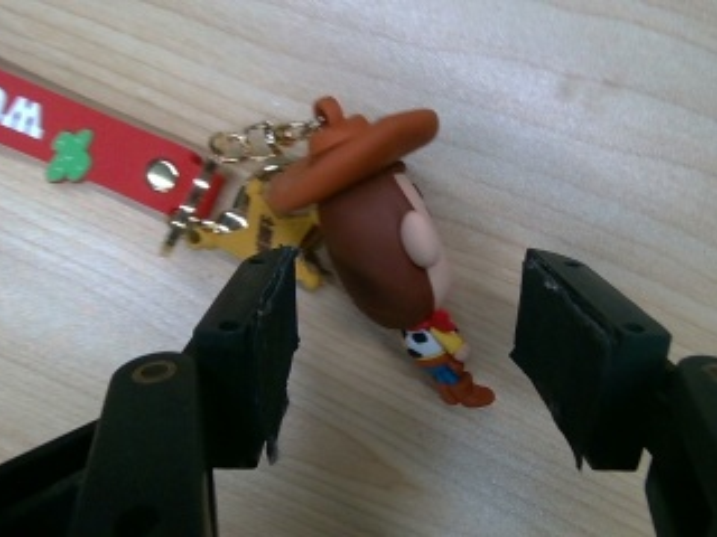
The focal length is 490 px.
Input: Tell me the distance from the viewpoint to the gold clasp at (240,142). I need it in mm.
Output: 122 millimeters
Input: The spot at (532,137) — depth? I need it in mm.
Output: 122 millimeters
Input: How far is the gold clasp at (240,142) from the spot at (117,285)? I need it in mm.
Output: 48 millimeters
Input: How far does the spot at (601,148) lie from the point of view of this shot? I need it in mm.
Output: 122 millimeters
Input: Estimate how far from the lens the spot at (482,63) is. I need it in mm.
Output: 120 millimeters
